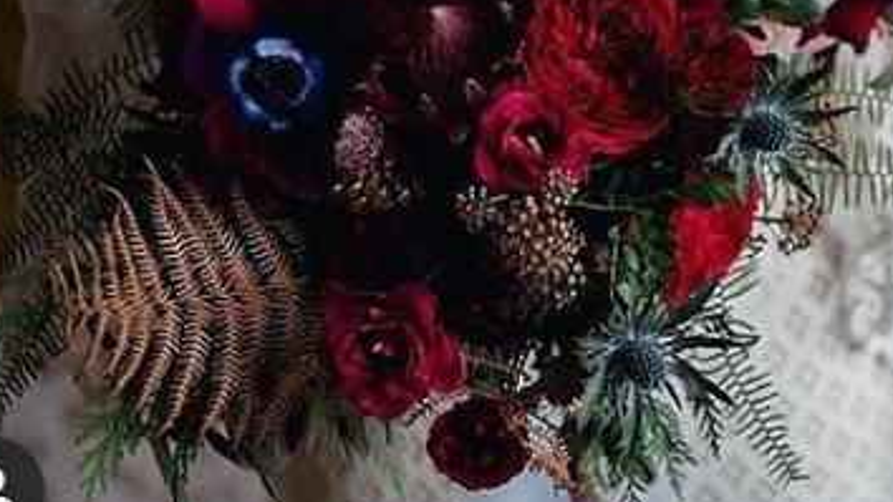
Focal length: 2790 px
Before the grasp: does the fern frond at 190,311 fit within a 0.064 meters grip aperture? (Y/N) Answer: N.
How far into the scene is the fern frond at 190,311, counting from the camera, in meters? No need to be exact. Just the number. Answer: 1.2
